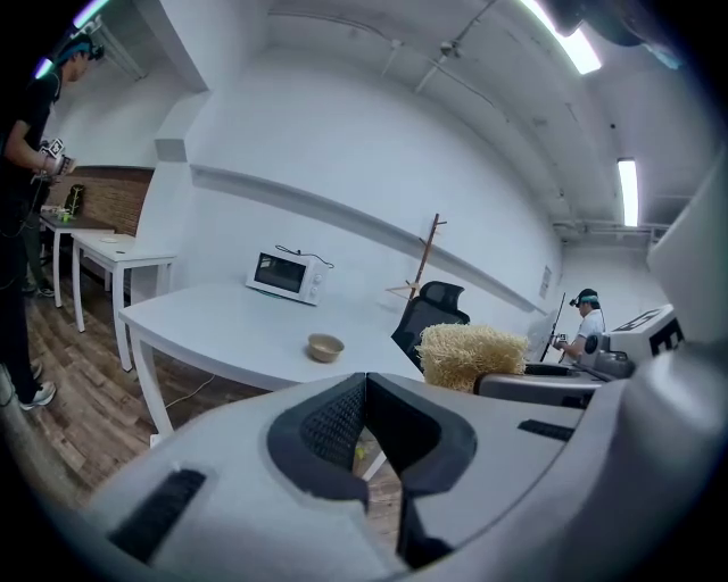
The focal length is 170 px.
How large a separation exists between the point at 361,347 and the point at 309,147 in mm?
1437

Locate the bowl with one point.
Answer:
[327, 347]

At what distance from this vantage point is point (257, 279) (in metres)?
0.851

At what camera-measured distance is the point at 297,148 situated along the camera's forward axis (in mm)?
1037

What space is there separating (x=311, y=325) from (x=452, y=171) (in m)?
1.803

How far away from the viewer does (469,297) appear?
179.4 centimetres

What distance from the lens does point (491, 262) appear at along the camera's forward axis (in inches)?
65.33

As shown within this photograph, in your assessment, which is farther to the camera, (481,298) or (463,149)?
(481,298)

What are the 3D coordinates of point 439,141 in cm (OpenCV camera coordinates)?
(73.1, -143.3, 126.6)

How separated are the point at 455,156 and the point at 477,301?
162.4 centimetres

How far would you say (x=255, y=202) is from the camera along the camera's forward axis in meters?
1.160

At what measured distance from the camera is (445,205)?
1.396 metres

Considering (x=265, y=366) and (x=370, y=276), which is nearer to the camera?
(x=265, y=366)

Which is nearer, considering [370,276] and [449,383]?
[449,383]

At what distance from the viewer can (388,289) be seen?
1.506 m

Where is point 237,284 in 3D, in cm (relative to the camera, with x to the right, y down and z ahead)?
(-71.9, -2.9, 84.8)

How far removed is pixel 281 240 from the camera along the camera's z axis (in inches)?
49.78

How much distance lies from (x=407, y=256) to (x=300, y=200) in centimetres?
104.0
